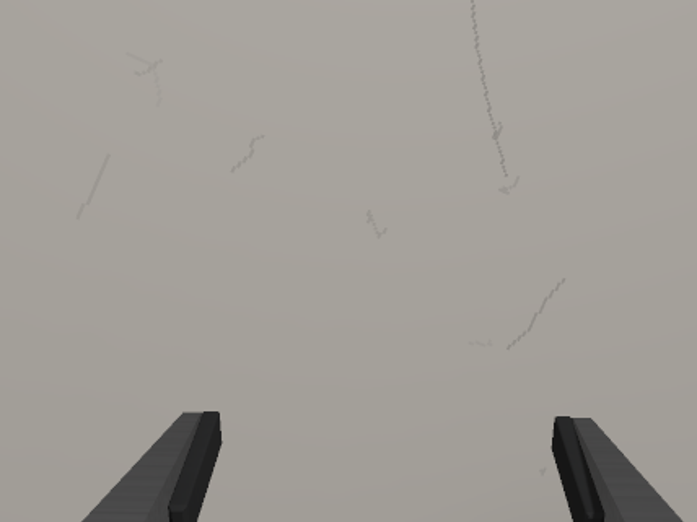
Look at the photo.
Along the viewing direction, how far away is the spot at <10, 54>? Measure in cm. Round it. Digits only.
12
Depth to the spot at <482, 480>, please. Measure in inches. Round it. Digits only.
6
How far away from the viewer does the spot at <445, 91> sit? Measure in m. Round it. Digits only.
0.13
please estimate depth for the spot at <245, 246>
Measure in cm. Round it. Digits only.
13
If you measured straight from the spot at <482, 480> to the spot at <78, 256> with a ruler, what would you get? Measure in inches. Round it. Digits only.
3
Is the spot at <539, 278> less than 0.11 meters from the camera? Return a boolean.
false
